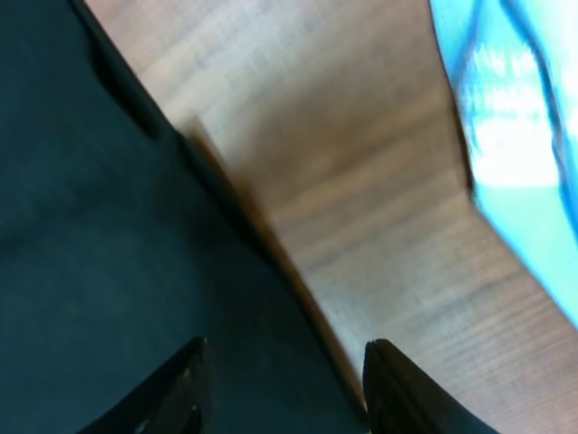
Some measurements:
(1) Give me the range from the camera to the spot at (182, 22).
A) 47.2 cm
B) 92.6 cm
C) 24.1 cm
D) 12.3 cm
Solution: D
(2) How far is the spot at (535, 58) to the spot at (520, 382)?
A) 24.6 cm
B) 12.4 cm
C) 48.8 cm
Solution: B
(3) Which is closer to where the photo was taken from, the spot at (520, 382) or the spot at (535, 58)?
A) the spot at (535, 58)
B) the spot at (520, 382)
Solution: A
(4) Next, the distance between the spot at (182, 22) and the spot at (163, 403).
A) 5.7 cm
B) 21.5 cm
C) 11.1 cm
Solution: C
